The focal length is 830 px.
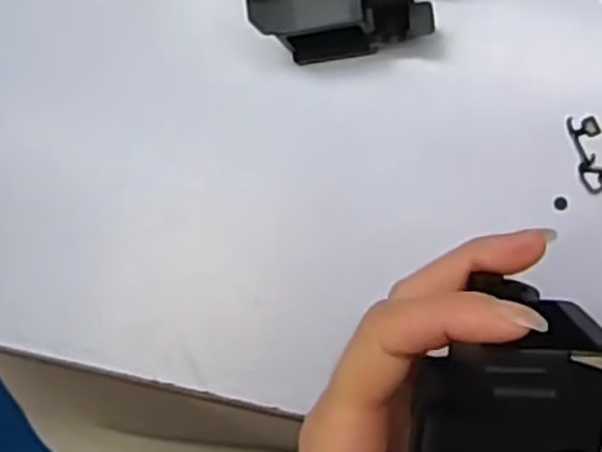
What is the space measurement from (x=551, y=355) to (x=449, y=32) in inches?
6.43

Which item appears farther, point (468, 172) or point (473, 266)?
point (468, 172)

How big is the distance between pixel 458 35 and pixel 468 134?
4.0 centimetres

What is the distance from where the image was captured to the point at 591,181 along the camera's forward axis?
1.003ft

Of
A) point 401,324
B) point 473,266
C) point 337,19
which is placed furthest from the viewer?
point 337,19

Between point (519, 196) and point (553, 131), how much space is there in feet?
0.091

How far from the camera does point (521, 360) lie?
208mm

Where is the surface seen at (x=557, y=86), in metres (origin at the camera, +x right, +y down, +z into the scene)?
(0.099, -0.054, 0.312)

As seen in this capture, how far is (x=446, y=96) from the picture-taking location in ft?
1.079

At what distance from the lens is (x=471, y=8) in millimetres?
324

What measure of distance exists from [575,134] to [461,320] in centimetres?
13.3

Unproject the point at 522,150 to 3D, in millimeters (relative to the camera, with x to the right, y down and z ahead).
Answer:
(86, -29, 316)

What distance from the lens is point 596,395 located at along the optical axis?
0.210m

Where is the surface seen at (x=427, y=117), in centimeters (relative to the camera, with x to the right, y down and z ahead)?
(5.1, -4.4, 33.2)

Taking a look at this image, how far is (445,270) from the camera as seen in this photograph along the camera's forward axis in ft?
0.845

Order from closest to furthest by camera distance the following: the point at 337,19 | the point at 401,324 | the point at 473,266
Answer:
the point at 401,324, the point at 473,266, the point at 337,19

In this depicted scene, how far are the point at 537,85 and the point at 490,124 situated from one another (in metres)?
0.023

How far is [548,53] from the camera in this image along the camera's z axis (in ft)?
1.028

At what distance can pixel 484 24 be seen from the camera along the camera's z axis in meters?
0.322

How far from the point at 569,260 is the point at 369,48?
0.365 feet

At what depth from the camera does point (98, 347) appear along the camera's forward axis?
357 mm

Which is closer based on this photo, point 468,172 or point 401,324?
point 401,324
